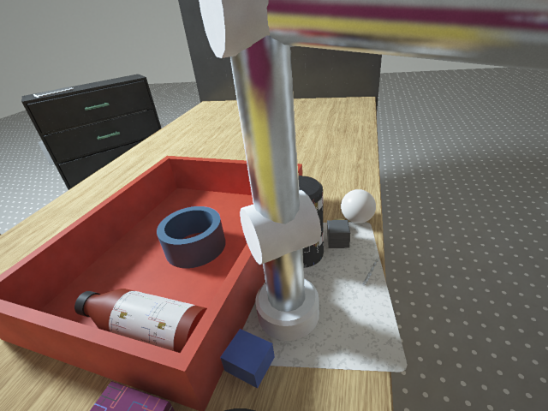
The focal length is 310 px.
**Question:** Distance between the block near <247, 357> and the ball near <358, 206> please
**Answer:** 28.5 cm

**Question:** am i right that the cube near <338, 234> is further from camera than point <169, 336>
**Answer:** Yes

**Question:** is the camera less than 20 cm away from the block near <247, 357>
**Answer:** No

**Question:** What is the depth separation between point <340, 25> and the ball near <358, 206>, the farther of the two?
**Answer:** 31.5 cm

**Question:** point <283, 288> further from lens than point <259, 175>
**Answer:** Yes

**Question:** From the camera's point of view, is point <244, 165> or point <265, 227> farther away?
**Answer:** Point <244, 165>

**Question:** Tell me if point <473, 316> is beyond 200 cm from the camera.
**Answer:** No

